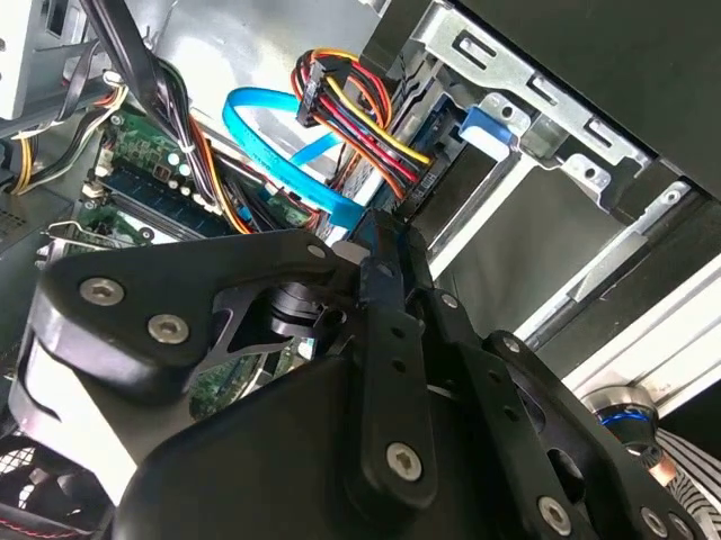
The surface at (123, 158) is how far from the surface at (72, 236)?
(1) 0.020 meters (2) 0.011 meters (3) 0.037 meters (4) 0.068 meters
(4)
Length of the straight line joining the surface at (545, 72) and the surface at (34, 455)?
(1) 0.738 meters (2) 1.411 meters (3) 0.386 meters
(3)
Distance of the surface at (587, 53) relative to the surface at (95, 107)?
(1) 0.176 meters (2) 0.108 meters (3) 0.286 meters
(3)
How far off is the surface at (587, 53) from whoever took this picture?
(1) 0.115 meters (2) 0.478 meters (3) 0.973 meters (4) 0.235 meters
(1)
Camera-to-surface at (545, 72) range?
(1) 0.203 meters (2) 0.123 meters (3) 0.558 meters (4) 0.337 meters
(2)
